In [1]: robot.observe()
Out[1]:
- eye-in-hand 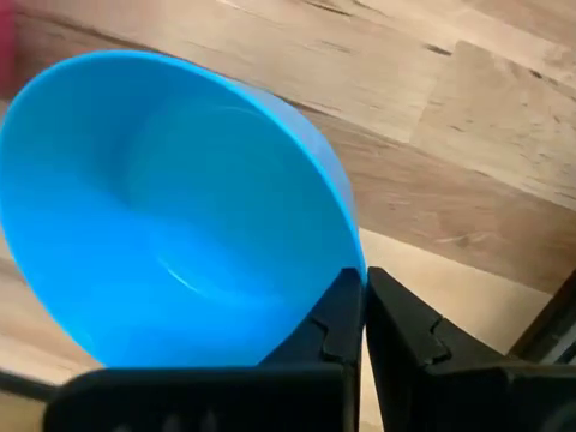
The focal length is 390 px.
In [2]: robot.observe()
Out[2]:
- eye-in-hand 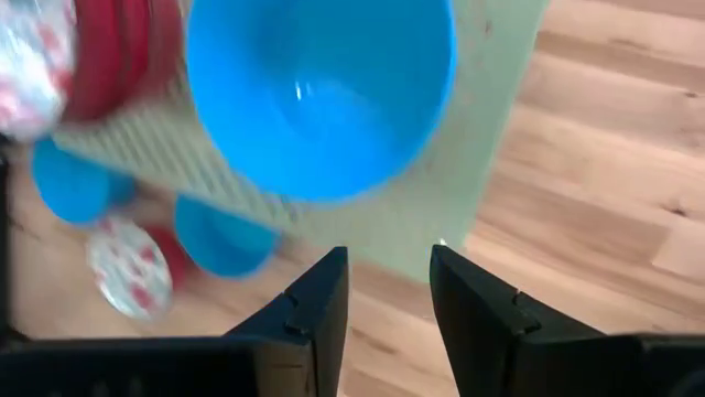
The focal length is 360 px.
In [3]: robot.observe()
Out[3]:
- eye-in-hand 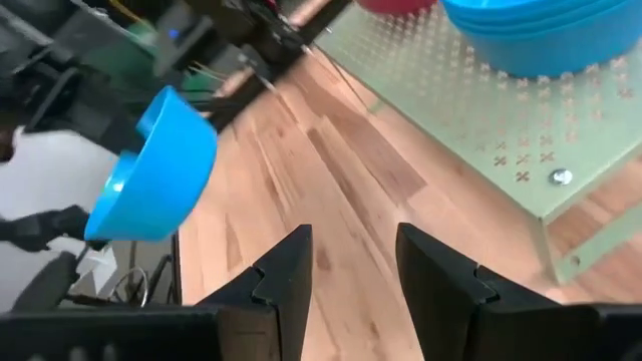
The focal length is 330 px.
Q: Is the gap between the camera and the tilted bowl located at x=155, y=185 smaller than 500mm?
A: Yes.
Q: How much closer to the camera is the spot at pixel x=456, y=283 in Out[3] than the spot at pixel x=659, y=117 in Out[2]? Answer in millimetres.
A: 206mm.
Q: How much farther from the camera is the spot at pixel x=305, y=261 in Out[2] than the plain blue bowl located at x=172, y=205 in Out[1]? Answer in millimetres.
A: 239mm.
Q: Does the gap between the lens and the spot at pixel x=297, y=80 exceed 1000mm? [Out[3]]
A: No.
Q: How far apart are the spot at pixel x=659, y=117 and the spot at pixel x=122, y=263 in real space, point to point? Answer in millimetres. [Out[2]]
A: 576mm.
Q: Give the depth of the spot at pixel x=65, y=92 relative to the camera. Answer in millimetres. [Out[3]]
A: 241mm.
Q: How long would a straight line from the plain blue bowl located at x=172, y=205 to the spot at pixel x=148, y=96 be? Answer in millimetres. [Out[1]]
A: 44mm.
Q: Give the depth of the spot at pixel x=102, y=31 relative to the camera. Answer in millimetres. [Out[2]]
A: 153mm.
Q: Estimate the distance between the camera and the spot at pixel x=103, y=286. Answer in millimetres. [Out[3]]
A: 2949mm.
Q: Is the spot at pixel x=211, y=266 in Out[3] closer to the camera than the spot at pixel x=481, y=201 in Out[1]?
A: No.
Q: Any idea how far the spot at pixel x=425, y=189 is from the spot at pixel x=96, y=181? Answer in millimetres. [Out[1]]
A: 130mm.
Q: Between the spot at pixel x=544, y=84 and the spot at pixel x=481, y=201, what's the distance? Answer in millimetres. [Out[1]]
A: 53mm.
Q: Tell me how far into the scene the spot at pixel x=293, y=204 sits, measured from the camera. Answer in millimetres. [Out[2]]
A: 227mm.
